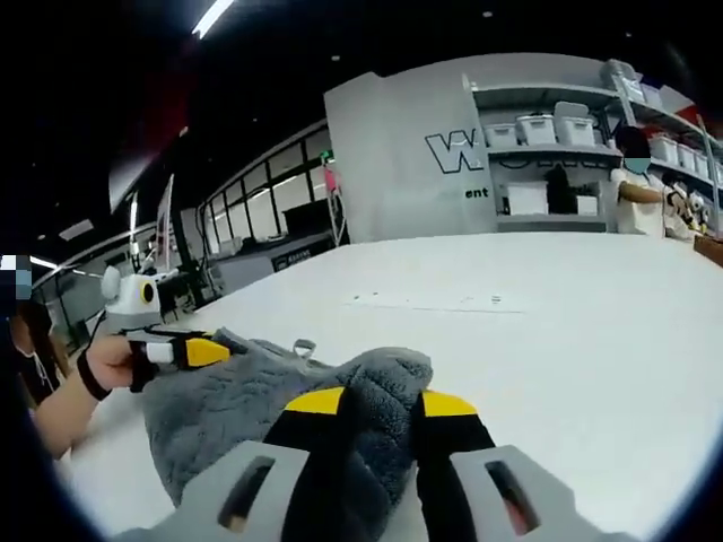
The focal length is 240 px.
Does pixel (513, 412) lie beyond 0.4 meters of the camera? No.
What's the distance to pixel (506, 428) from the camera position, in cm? 15.1 centimeters from the camera.
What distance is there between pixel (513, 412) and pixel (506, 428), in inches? Roughly 0.9 inches.
